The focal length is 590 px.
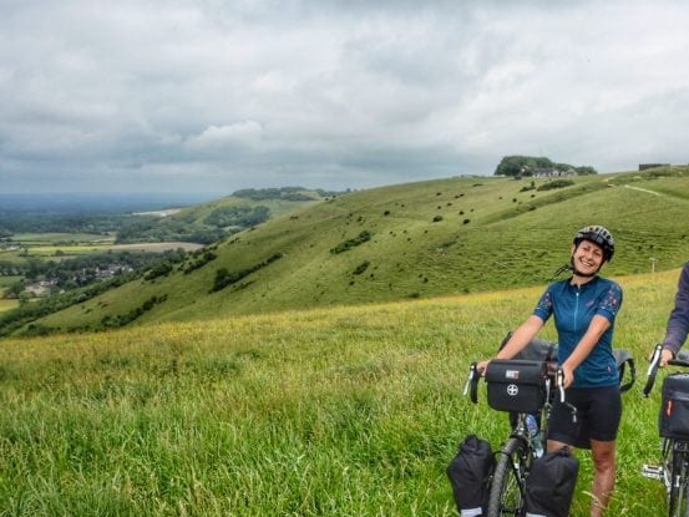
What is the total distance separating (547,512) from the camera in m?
4.08

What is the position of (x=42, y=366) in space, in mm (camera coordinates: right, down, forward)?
(-5505, 2057, 11902)

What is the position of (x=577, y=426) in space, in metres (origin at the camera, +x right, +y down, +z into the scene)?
(1.93, 1.39, 4.62)

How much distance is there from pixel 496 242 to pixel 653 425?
64876mm

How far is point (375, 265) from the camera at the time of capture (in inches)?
3009

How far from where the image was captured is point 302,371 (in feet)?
32.4

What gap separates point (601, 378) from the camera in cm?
452

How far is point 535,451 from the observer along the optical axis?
447 cm

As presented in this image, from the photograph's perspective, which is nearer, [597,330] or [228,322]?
[597,330]

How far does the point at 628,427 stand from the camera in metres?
6.71

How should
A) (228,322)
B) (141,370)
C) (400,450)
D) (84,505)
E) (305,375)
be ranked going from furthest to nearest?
1. (228,322)
2. (141,370)
3. (305,375)
4. (400,450)
5. (84,505)

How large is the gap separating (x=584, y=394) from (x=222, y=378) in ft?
22.3

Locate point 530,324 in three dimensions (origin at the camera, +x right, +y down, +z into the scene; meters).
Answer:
(1.52, 0.54, 4.64)

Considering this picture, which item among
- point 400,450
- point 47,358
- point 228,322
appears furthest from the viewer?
point 228,322

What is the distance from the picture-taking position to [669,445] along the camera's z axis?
434 cm

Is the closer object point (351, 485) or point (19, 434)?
point (351, 485)

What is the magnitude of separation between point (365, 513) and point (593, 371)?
2.15 metres

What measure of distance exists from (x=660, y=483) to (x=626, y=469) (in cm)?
50

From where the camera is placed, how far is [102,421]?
7.22 m

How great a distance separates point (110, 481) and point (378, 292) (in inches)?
2458

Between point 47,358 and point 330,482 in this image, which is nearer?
point 330,482

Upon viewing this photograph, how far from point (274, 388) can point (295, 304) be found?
215 feet

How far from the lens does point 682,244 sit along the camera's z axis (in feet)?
175
